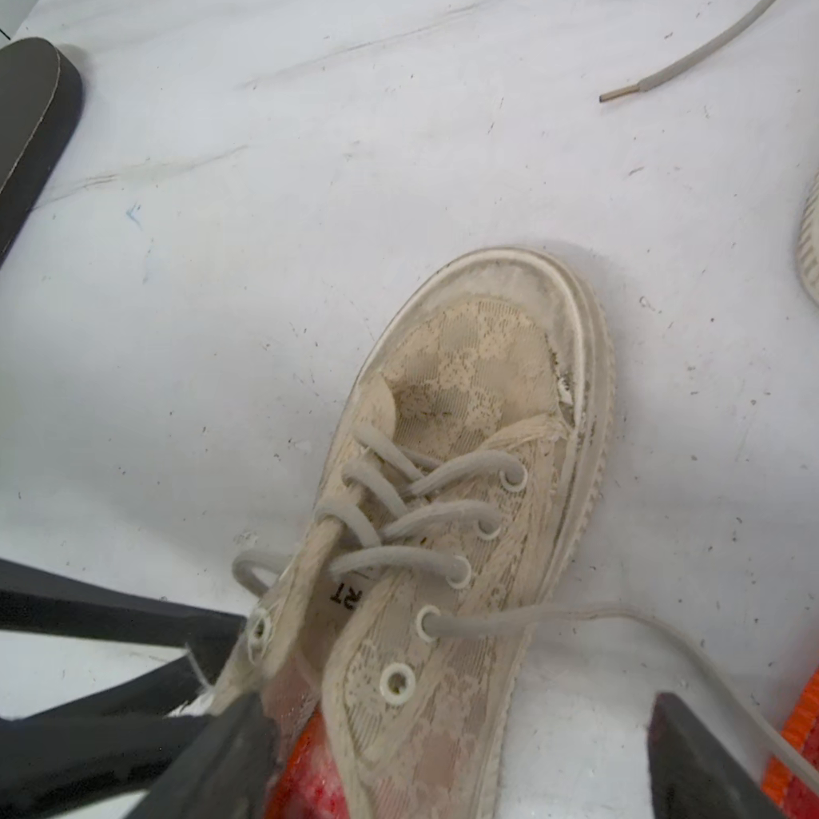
Q1. What lateral offset separates the shoe located at [459, 483] from the gripper's fingertips? Measure in m.
A1. left: 0.001 m

Q2. Forward distance along the gripper's axis, fingertips to the shoe located at [459, 483]? Measure in m.
A2. 0.079 m

